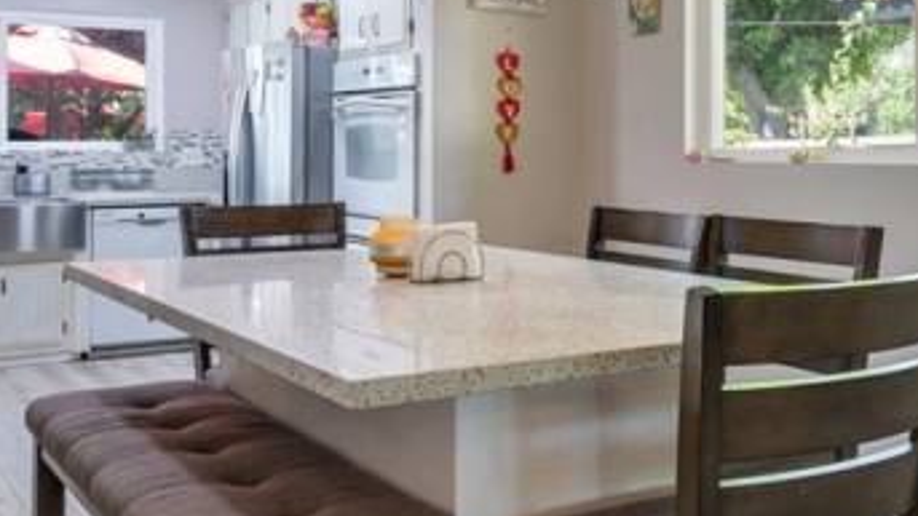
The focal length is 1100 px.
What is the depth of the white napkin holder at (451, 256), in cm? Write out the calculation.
Edge pixels: (410, 257), (483, 256)
True size ≈ 14.0 cm
Apparent size = sqrt((483 - 410)^2 + (257 - 256)^2) = 73 px
Distance = focal length * true size / apparent size = 1100 * 14.0 / 73 = 211.0 cm
